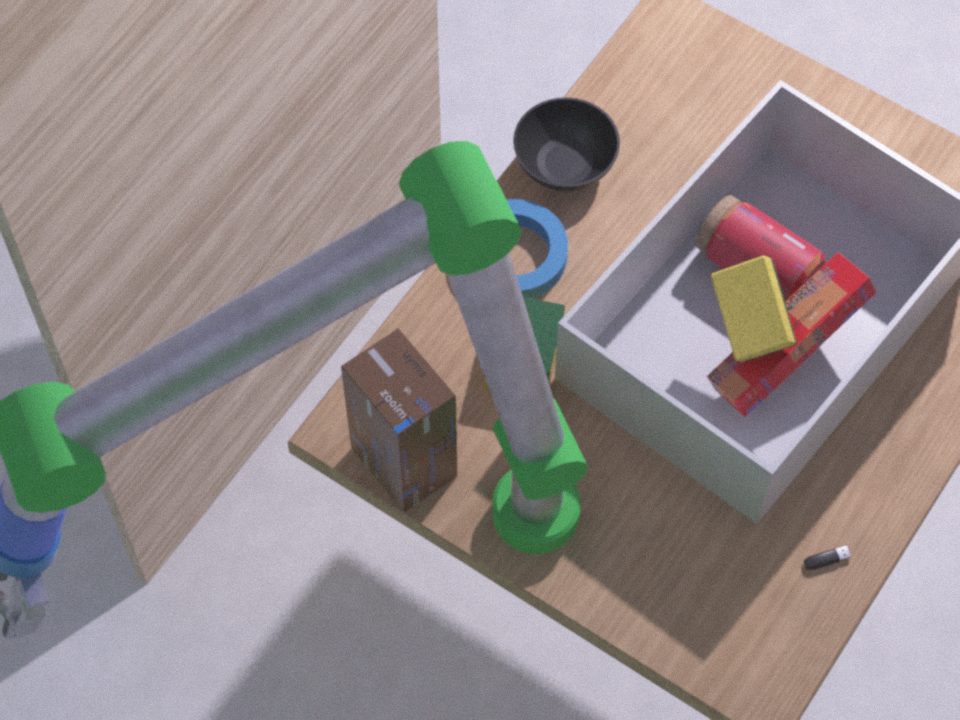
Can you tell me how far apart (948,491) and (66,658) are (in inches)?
50.98

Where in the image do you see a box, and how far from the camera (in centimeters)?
(810, 330), 205.0 centimeters

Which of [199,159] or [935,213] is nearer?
[935,213]

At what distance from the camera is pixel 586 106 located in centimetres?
223.2

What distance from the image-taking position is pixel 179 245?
241.3 centimetres

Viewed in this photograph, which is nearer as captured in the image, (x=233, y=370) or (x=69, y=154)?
(x=233, y=370)

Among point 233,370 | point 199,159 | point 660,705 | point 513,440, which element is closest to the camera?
point 233,370

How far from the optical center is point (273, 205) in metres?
2.593

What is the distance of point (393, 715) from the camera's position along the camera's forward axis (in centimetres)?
281.7

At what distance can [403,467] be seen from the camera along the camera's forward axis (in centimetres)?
195.4

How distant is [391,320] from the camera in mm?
2151

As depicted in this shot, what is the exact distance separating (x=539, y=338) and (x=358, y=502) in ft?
3.056

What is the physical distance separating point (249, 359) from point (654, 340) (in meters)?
0.747

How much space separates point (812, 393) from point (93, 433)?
0.887m

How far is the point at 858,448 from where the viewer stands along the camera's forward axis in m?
2.082

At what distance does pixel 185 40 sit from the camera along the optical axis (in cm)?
216.3

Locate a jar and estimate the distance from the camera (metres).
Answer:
[756,238], 2.112 metres

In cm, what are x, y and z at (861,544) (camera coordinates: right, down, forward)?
(38.2, 18.5, 203.2)

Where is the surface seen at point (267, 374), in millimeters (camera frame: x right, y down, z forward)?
(-302, 21, 2886)
